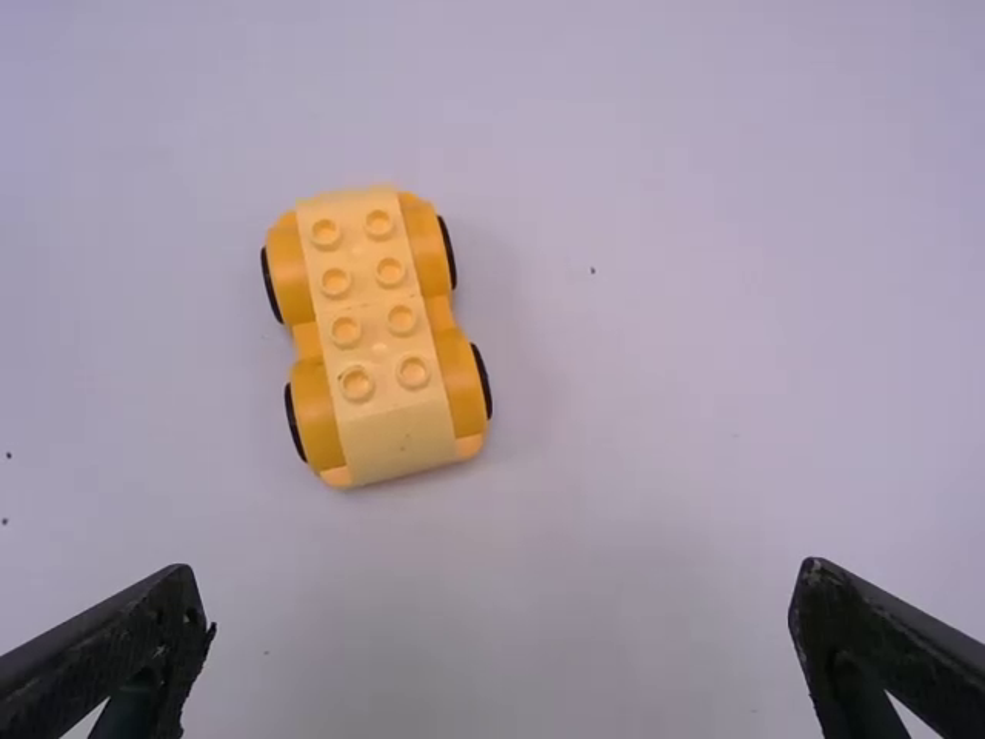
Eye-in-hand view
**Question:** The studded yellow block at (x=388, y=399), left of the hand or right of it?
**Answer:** Left, judging by the image.

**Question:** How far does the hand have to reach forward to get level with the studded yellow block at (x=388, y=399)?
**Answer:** 7.8 cm from the fingertips.

